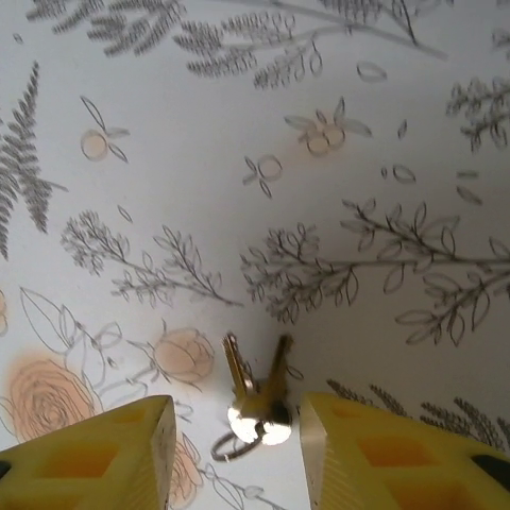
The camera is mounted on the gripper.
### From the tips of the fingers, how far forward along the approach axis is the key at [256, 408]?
about 1.4 cm

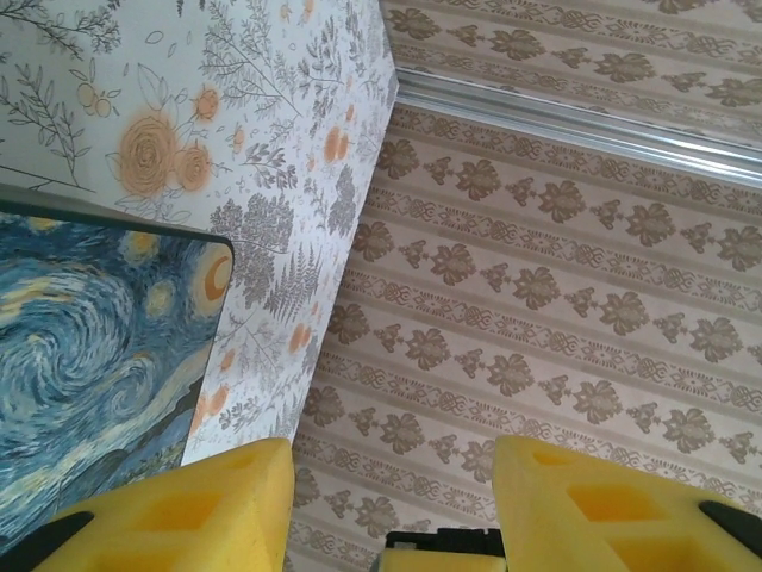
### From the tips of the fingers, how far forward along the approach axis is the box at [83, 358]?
about 4.4 cm

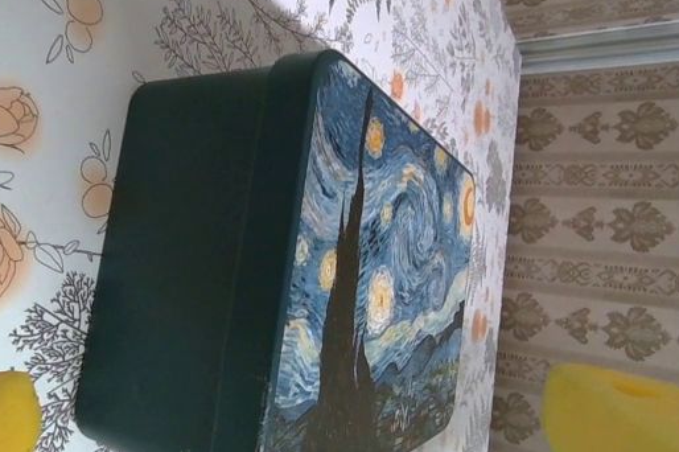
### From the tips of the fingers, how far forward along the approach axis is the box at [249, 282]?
about 3.9 cm

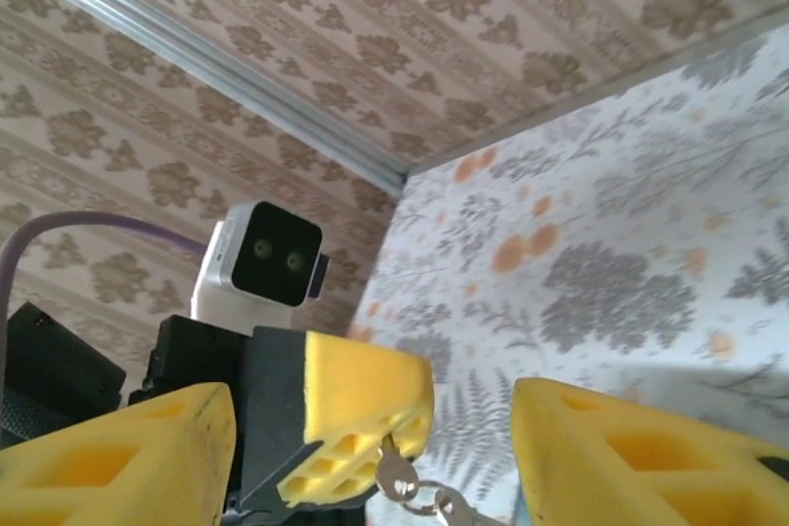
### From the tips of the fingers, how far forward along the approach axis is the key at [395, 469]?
about 3.8 cm

